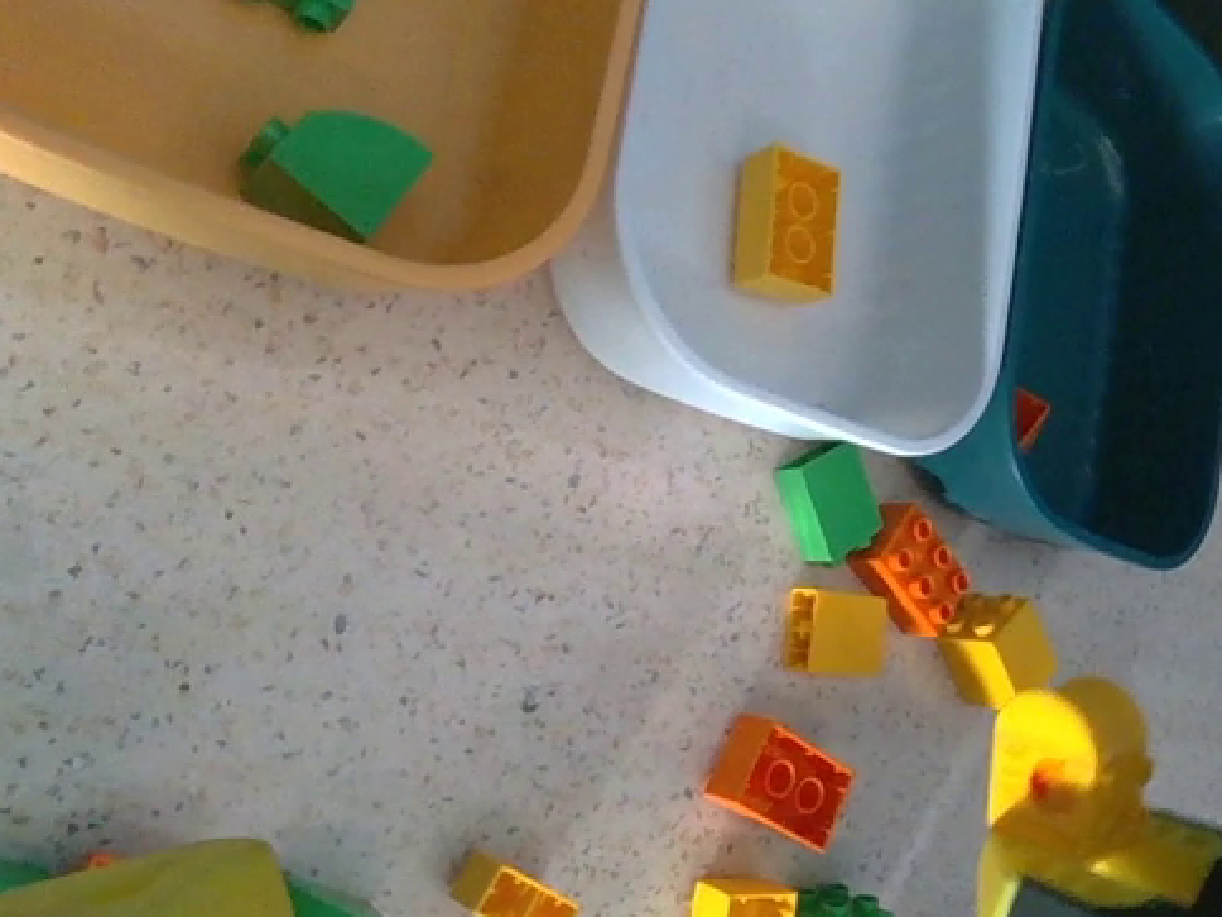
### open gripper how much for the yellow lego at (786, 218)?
The yellow lego at (786, 218) measures 0.037 m across.

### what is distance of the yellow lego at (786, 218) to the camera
The estimated depth of the yellow lego at (786, 218) from the camera is 0.346 m.

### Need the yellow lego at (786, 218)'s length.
Taking its longest dimension, the yellow lego at (786, 218) measures about 0.052 m.

